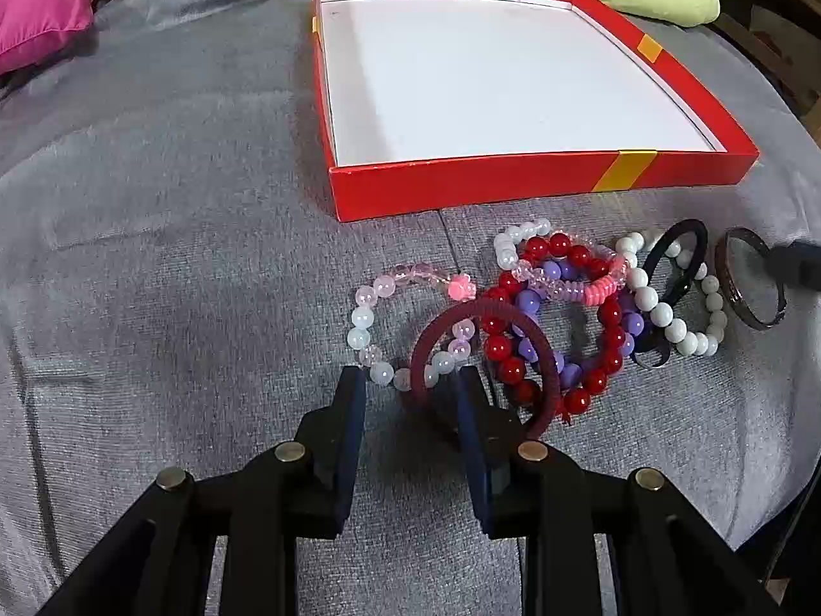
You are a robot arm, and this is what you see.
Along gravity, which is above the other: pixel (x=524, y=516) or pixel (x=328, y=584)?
Pixel (x=524, y=516).
